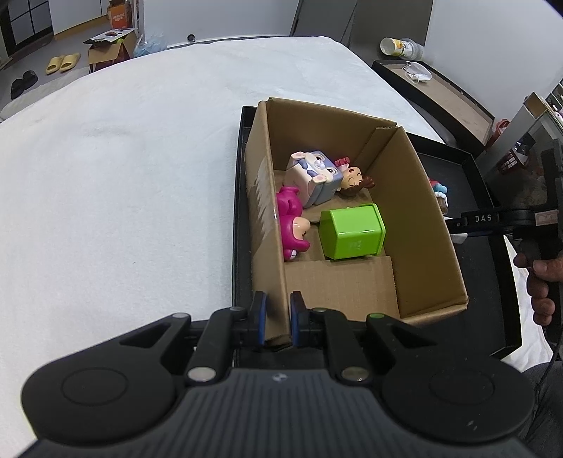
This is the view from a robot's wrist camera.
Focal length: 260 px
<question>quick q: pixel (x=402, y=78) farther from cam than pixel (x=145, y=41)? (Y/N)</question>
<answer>N</answer>
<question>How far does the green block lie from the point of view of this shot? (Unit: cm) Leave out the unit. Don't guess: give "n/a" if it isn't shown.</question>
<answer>22.6</answer>
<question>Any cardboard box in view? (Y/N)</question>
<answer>Y</answer>
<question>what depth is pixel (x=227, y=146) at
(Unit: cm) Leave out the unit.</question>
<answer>31.1</answer>
